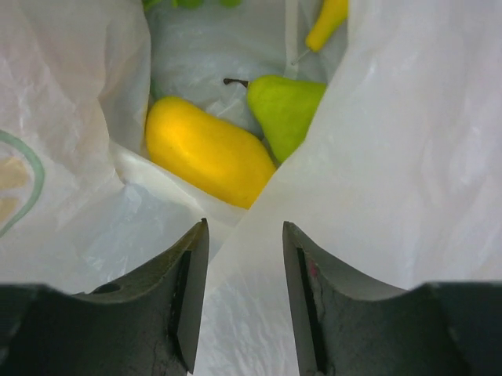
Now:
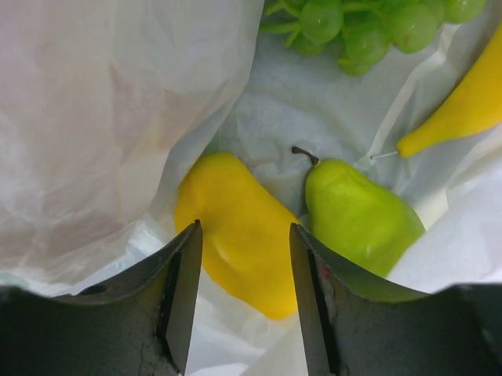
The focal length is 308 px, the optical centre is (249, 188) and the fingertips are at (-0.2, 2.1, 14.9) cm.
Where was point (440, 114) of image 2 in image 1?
[328, 2]
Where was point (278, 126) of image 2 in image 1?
[205, 70]
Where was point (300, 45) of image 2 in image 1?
[185, 1]
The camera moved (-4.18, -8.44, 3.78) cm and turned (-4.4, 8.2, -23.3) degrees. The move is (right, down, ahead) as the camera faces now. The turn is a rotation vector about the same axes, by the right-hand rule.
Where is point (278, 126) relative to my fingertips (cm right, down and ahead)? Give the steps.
In image 1: (205, 70)
Lens distortion: small
With the camera's turn undone = (205, 70) rotated by (4.4, -8.2, 23.3) degrees = (216, 22)
Shift in y = 22 - 126 = -104 px
Pixels from centre = 22 - 188 = -166 px
Depth = (focal length * move down - pixels from centre * move ahead) / shift = (308 * (-8.44) - (-166) * 3.78) / (-104) = (-2599.52 - (-627.48)) / (-104) = -1972.04 / (-104) = 19.0 cm
Right of the camera = (x - centre x) * depth / focal length = (278 - 249) * 19.0 / 308 = 1.8 cm
Down from the camera = (y - centre y) * depth / focal length = (126 - 188) * 19.0 / 308 = -3.8 cm
Offset = (right, down, depth) - fingertips = (1.8, -3.8, 19.0) - (-0.2, 2.1, 14.9) = (2.0, -5.9, 4.1) cm
If I closed now, would that point be between the fingertips? no
